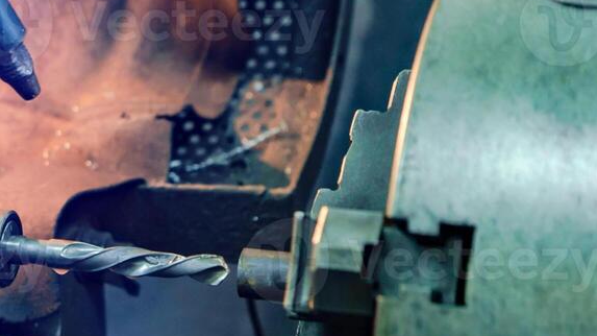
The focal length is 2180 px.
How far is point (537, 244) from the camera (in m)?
0.640
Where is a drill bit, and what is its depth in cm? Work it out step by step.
Location: (115, 259)
Edges: (0, 247), (227, 271)
Apparent span = sqrt((227 - 0)**2 + (271 - 247)**2) = 228 px
Physical span ~ 8.5 cm
Distance from the camera = focal length * physical span / apparent span = 2180 * 8.5 / 228 = 81.3 cm
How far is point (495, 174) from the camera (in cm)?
64.5
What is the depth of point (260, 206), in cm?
98.9
